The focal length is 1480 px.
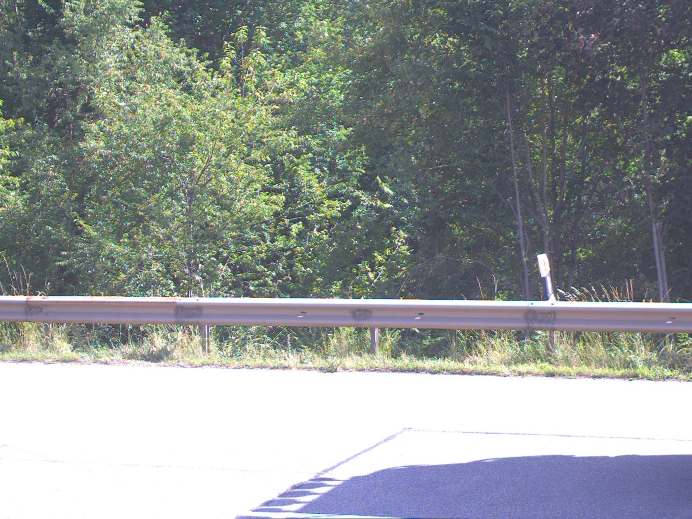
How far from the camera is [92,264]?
23.3 m

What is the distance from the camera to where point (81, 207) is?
25.0 m

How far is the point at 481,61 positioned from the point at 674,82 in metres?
3.02

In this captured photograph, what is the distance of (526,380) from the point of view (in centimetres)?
1483

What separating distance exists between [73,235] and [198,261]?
2.23 metres

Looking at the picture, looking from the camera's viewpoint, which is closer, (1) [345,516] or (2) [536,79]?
(1) [345,516]

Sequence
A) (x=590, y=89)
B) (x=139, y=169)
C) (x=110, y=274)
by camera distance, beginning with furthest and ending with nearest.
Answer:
(x=139, y=169)
(x=110, y=274)
(x=590, y=89)

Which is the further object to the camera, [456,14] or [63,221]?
[63,221]

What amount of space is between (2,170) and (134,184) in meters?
5.22

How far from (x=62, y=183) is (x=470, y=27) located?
27.2 ft

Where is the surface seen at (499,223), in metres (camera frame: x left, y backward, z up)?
(-2.14, -20.64, 0.49)

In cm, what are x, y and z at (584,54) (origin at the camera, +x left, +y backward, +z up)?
(-331, -2053, 282)

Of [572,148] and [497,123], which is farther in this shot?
[572,148]

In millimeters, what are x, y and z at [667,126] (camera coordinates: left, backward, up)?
(-4342, -20004, 1793)

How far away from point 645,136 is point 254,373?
7149 mm

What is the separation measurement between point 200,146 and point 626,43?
7956 millimetres

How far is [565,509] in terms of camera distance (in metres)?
8.08

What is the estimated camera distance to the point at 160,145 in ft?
80.7

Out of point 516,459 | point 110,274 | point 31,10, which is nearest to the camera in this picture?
point 516,459

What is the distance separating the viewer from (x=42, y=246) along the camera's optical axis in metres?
26.0

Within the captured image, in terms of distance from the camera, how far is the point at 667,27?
1948cm

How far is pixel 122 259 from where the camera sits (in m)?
23.9

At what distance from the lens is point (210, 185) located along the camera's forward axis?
2494cm
